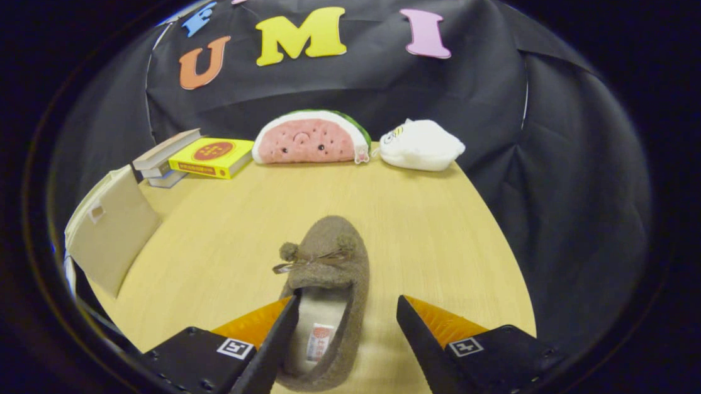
Question: How much more distant from the viewpoint is the white plush at (421, 145) than the wooden table at (423, 232)? Roughly is fine.
Answer: ~0.12m.

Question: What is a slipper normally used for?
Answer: Keeping a foot warm and comfortable indoors.

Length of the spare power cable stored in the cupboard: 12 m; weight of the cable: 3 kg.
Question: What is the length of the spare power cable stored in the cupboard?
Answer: 12 m.

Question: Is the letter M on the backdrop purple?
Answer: No, the letter M is yellow.

Question: Is the camera closer to the brown fuzzy slipper at (330, 276) than to the spot at pixel (219, 116)?
Answer: Yes.

Question: Could you work out the distance between the watermelon-slice plush at (311, 138) and the brown fuzzy slipper at (330, 276)? Roughly is fine.
Answer: ~0.39m.

Question: Tell me how far into the scene the watermelon-slice plush at (311, 138) sits, measured from the camera. Roughly is fine.
Answer: ~0.46m.

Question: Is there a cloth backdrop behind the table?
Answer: Yes, there is.

